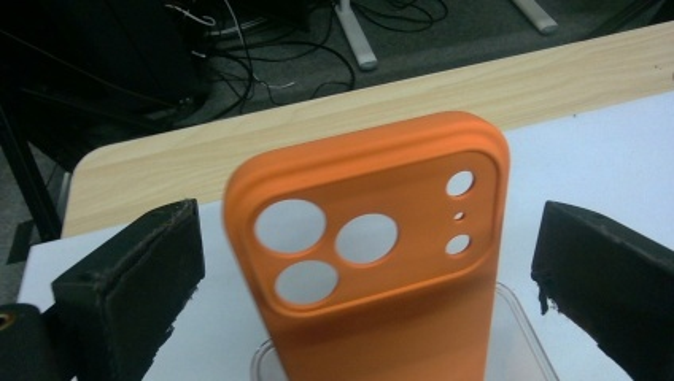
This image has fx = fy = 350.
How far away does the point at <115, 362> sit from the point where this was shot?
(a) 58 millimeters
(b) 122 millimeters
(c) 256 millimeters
a
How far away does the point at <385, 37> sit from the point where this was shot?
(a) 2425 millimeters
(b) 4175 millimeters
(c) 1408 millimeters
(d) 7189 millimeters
c
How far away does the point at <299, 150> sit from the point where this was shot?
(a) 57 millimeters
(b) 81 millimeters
b
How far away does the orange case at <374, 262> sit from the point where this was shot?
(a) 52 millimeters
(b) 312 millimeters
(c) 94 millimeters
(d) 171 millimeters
c
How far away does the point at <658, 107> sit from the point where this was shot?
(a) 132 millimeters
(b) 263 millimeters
b
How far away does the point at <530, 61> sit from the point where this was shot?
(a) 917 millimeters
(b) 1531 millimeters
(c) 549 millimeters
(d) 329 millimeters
d
